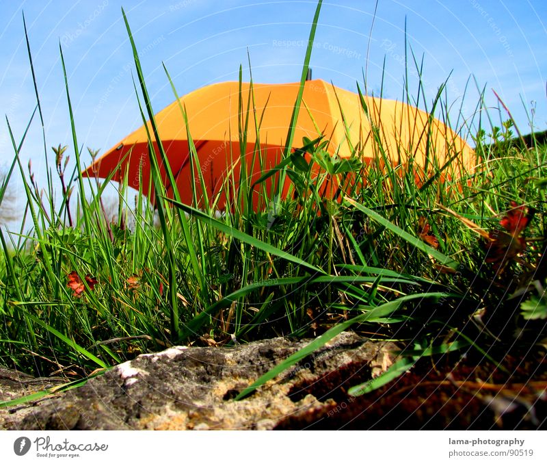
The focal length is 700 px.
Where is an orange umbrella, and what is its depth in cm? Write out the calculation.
Pixel: (272, 134)
Edges: (83, 172), (455, 134)
Size in the image = sqrt((455 - 83)**2 + (172 - 134)**2) = 374 px
Real size ~ 92.0 cm
Depth = focal length * real size / size in the image = 700 * 92.0 / 374 = 172.2 cm
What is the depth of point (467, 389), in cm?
58.4
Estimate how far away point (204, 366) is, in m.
0.65
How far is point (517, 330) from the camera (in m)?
0.61
